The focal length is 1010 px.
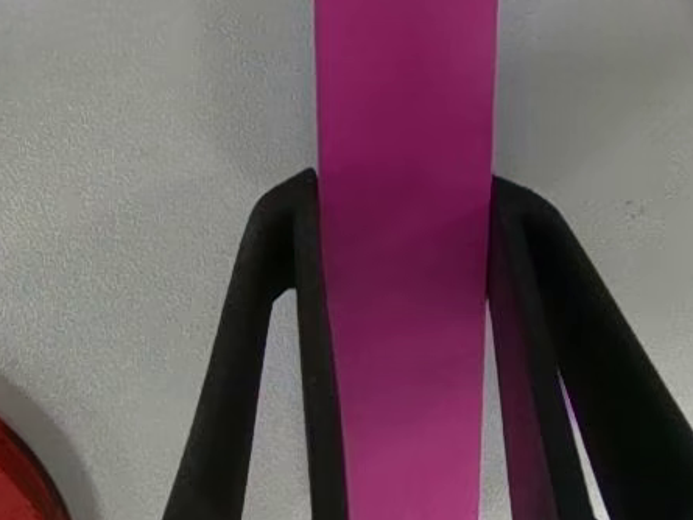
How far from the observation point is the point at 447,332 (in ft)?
0.386

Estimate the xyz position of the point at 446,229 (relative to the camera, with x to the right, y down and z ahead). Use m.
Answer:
(0.011, -0.003, 0.113)

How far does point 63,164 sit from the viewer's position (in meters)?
0.129

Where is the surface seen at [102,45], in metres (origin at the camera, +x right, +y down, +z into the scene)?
(-0.030, -0.026, 0.123)

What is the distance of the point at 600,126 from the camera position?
0.125 m

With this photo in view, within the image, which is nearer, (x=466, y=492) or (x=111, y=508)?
(x=466, y=492)

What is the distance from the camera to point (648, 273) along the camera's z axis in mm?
132

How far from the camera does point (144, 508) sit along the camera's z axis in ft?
0.484

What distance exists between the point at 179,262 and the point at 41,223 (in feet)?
0.062

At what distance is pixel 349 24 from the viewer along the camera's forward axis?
0.104 m

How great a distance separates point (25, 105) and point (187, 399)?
46 mm

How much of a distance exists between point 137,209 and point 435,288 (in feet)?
0.136

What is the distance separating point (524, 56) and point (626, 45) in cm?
1.2

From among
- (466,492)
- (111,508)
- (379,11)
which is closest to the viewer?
(379,11)

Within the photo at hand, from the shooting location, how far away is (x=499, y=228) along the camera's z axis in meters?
0.109

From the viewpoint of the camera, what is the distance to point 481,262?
11.4cm

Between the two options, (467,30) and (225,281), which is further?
(225,281)
